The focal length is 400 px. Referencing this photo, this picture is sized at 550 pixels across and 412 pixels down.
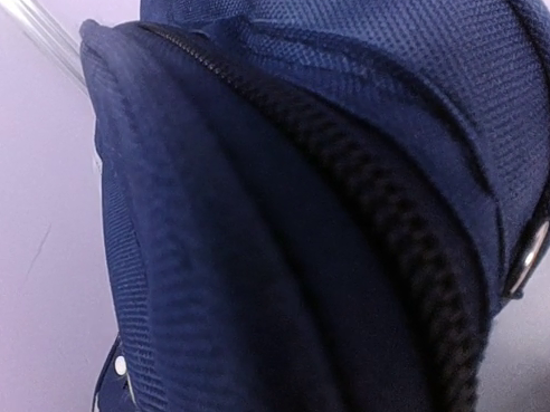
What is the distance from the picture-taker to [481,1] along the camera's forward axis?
62 mm

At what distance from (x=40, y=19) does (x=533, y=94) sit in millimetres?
594

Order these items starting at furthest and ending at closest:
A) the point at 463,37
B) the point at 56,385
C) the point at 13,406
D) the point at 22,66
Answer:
1. the point at 22,66
2. the point at 56,385
3. the point at 13,406
4. the point at 463,37

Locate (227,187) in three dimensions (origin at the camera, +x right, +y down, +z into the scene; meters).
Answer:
(-0.008, -0.003, 0.066)

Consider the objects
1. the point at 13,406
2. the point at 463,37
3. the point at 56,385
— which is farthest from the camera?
the point at 56,385

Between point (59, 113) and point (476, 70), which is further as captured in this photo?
point (59, 113)

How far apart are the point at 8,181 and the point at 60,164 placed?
0.276 feet

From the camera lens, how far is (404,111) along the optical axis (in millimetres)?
68

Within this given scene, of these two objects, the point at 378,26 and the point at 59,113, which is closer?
the point at 378,26

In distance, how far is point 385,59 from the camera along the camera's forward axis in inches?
2.63

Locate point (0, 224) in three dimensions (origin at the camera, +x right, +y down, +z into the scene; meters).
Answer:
(-0.294, 0.019, 0.353)

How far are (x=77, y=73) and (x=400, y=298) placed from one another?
1.905ft

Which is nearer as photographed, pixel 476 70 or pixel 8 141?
pixel 476 70

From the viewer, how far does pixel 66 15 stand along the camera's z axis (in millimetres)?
453

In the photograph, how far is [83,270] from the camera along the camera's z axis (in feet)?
1.409

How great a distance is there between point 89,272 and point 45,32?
1.134 feet

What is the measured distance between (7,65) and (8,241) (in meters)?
0.241

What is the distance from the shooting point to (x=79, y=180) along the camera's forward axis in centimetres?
47.3

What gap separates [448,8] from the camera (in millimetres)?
63

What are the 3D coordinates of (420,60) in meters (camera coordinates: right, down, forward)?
(0.026, -0.026, 0.065)

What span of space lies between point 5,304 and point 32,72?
31.6cm

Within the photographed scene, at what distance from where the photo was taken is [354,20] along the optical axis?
6.9cm

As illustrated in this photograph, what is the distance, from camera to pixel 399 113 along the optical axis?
0.068 m
